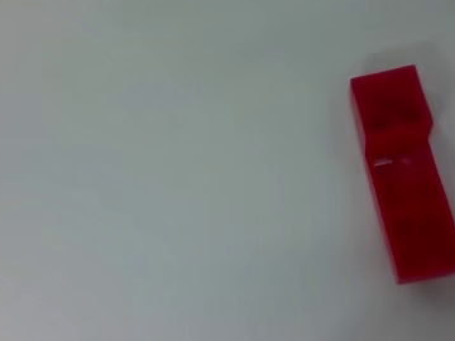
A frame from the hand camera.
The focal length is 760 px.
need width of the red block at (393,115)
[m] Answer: roughly 0.015 m
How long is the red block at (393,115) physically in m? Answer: roughly 0.050 m
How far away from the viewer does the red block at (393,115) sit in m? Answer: roughly 0.179 m
